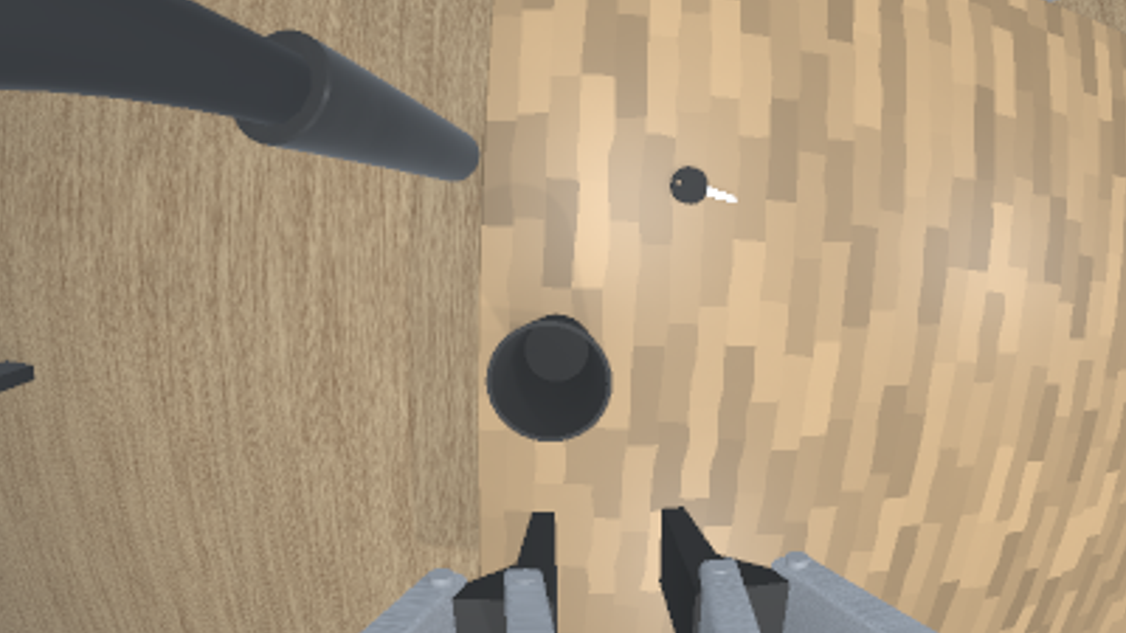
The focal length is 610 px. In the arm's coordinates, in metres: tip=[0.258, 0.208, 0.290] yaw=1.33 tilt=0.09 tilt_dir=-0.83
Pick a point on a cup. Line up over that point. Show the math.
Cup: pixel (550, 381)
Going straight down, the gripper lands at: (597, 350)
Error right in the picture ≈ -0.034 m
Error up in the picture ≈ -0.041 m
Picture right, in the arm's axes = (cos(yaw), sin(yaw)) = (cos(1.33), sin(1.33)) = (0.238, 0.971)
Picture up, in the arm's axes = (-sin(yaw), cos(yaw)) = (-0.971, 0.238)
Move = error right · picture right + error up · picture up = -0.034 · (0.238, 0.971) + (-0.041) · (-0.971, 0.238) = (0.032, -0.043) m
New position = tip + move = (0.258, 0.208) + (0.032, -0.043) = (0.290, 0.165) m
Distance to move = √(0.032² + (-0.043)²) = 0.054 m
Lined up to begin with (within 0.02 m)? 0.054 ≥ 0.02, so no
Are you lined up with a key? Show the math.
Key: pixel (693, 187)
Going straight down, the gripper lands at: (597, 350)
Error right in the picture ≈ 0.070 m
Error up in the picture ≈ 0.096 m
Picture right, in the arm's axes = (cos(yaw), sin(yaw)) = (cos(1.33), sin(1.33)) = (0.238, 0.971)
Picture up, in the arm's axes = (-sin(yaw), cos(yaw)) = (-0.971, 0.238)
Move = error right · picture right + error up · picture up = 0.070 · (0.238, 0.971) + 0.096 · (-0.971, 0.238) = (-0.077, 0.091) m
New position = tip + move = (0.258, 0.208) + (-0.077, 0.091) = (0.181, 0.299) m
Distance to move = √((-0.077)² + 0.091²) = 0.119 m
Lined up (within 0.02 m)? 0.119 ≥ 0.02, so no
